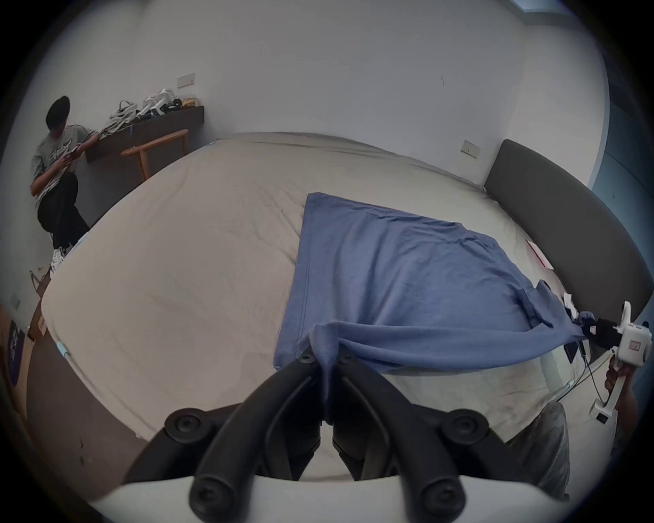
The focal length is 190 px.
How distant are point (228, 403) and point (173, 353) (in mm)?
99

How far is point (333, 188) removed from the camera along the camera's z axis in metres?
0.551

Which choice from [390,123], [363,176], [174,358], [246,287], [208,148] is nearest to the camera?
[174,358]

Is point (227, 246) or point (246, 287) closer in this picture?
point (246, 287)

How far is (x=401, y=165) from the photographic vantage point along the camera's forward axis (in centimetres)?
93.8

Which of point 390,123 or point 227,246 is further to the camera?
point 390,123

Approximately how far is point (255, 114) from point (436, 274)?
1.418 meters

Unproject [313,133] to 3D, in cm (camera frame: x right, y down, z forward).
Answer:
(-9.0, -86.8, 111.2)

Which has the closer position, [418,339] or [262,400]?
[262,400]

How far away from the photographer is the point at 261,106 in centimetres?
96.7

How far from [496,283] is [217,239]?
0.629 m

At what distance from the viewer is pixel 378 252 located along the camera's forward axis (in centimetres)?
35.1

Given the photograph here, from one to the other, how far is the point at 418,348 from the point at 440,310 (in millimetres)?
97

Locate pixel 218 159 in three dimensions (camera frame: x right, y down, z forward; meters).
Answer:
(-0.457, -0.436, 0.658)

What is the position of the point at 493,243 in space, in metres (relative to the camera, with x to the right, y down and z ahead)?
(0.568, -0.066, 0.501)

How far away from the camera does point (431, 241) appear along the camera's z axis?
421 mm

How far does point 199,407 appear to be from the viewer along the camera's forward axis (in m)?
0.147

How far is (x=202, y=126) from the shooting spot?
3.362 ft

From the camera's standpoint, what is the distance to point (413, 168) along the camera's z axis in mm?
950

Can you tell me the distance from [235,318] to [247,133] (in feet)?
4.307

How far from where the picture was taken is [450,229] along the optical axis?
48.6cm

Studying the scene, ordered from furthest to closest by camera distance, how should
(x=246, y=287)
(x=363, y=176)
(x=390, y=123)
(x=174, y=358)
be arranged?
1. (x=390, y=123)
2. (x=363, y=176)
3. (x=246, y=287)
4. (x=174, y=358)

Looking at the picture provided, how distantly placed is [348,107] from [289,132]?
0.429m
